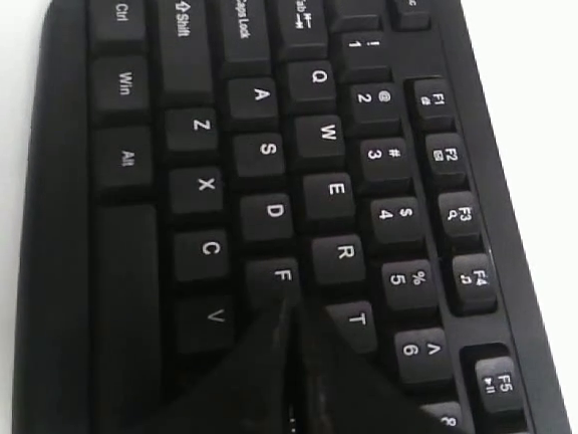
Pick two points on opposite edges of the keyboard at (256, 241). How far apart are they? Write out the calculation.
Actual size ≈ 14.3 cm
Edge pixels: (23, 241), (520, 241)
Size in the image = 520 − 23 = 497 px
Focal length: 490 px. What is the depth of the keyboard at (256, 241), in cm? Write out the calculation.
Distance from the camera = focal length × actual size ÷ size in the image = 490 × 14.3 ÷ 497 = 14.1 cm
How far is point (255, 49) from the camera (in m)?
0.155
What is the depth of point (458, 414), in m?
0.130
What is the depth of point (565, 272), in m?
0.165
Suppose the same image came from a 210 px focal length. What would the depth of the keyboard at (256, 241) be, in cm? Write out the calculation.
Distance from the camera = focal length × actual size ÷ size in the image = 210 × 14.3 ÷ 497 = 6.0 cm
